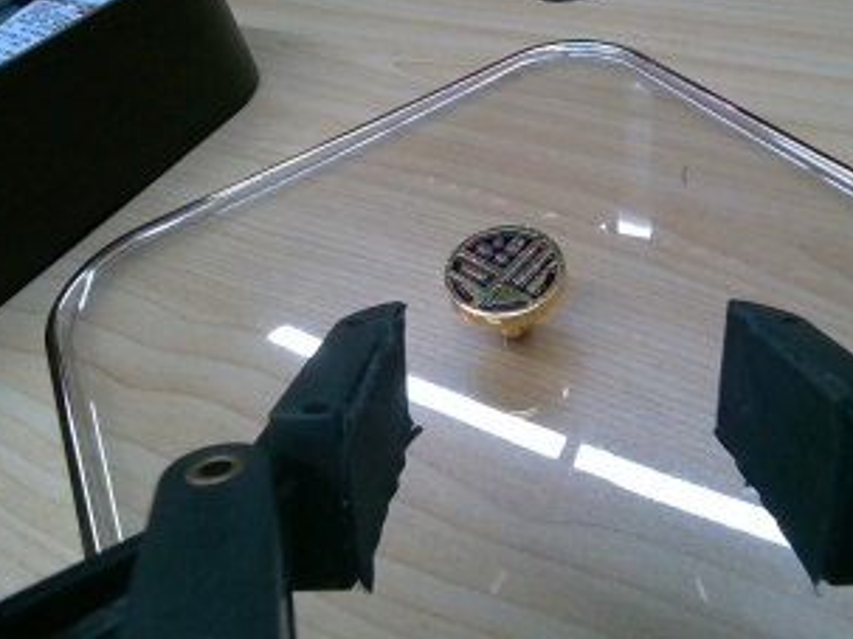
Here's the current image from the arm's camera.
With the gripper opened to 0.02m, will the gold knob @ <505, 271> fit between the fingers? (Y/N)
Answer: N
